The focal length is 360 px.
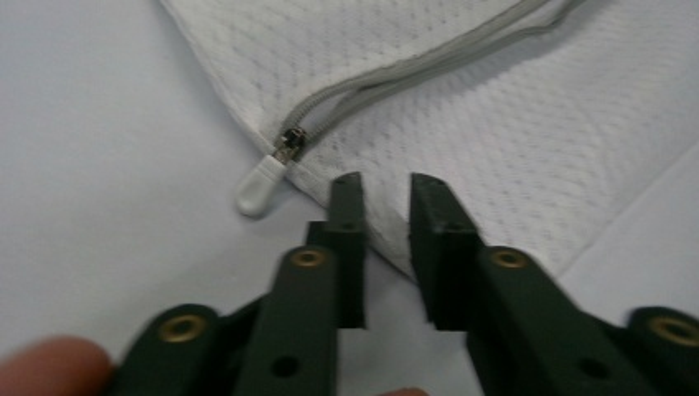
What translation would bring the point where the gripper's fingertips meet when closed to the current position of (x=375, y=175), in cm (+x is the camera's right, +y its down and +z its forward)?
(-0.2, -0.9, 0.3)

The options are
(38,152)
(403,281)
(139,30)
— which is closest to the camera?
(403,281)

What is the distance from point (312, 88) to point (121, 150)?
7.4cm

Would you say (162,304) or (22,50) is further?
(22,50)

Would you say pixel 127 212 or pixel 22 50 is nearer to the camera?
pixel 127 212

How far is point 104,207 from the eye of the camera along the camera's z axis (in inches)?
4.75

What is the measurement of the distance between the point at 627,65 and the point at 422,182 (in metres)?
0.141

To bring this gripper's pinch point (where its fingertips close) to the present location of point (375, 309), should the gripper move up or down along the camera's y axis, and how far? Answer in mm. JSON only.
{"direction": "down", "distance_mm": 33}

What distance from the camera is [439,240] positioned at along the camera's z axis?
0.246 ft

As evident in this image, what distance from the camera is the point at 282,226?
0.376 ft

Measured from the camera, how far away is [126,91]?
14.3 centimetres

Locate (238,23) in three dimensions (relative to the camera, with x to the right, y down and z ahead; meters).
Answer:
(-0.043, -0.068, 0.139)

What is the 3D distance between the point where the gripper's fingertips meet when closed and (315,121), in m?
0.038

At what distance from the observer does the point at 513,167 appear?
5.41 inches

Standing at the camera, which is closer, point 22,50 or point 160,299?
point 160,299

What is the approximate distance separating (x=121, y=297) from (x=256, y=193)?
0.051 meters

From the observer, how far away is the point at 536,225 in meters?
0.126

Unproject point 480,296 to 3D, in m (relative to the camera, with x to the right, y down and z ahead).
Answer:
(0.026, 0.019, 0.070)

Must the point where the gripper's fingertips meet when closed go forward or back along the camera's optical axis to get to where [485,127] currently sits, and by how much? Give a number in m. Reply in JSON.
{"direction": "forward", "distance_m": 0.032}

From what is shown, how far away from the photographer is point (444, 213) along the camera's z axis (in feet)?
0.263

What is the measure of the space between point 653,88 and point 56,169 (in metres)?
0.245

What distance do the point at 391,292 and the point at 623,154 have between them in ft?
0.370

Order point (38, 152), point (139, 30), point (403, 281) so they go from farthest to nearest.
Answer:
point (139, 30)
point (38, 152)
point (403, 281)

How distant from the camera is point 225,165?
0.130 metres

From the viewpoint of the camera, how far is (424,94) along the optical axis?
14.4 cm

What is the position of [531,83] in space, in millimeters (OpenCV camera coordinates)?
(79, -50, 155)

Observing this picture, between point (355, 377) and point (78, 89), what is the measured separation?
0.497 ft
